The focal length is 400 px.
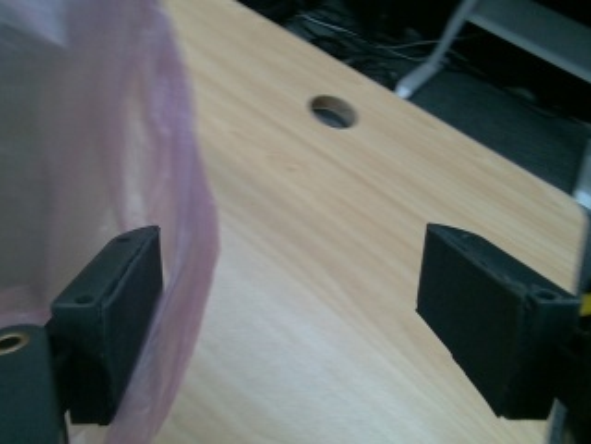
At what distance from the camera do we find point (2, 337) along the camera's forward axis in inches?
2.31

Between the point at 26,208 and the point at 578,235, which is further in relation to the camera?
the point at 578,235

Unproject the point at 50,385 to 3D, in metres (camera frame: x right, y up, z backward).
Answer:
(-0.032, -0.021, -0.049)

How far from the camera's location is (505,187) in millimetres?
398

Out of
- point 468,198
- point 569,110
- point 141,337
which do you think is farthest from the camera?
point 569,110

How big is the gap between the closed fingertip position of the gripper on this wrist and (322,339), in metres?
0.156

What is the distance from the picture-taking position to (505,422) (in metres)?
0.255

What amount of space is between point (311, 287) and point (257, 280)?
3.7cm

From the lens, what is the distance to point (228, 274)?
0.851 feet

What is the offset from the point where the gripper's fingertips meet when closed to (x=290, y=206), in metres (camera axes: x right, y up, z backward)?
(-0.002, 0.019, -0.196)

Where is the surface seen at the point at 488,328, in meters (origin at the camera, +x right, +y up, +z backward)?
(0.035, -0.019, -0.077)

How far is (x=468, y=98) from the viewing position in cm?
177.1

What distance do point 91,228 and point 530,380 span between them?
0.841 ft

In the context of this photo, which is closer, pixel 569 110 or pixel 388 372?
pixel 388 372

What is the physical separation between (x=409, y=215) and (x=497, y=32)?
5.321 ft

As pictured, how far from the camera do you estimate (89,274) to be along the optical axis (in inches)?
2.83

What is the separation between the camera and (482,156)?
1.372 feet

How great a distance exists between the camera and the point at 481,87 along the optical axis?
6.083 ft

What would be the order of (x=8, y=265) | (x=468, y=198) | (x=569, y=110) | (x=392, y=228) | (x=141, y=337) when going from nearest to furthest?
(x=141, y=337)
(x=8, y=265)
(x=392, y=228)
(x=468, y=198)
(x=569, y=110)

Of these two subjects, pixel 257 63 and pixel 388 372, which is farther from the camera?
pixel 257 63

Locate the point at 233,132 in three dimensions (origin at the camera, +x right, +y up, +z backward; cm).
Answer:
(-5.3, 7.6, -33.9)

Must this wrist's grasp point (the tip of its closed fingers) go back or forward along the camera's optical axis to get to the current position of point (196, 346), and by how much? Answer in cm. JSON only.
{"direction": "forward", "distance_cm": 11.4}

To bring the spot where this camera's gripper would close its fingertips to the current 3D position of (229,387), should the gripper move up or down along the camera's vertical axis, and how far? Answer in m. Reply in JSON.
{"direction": "down", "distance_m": 0.085}

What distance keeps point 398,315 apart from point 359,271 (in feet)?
0.128

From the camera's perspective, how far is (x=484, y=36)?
6.032 feet

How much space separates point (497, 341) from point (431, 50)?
2.030m

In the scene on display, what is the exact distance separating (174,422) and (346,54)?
1.671 meters
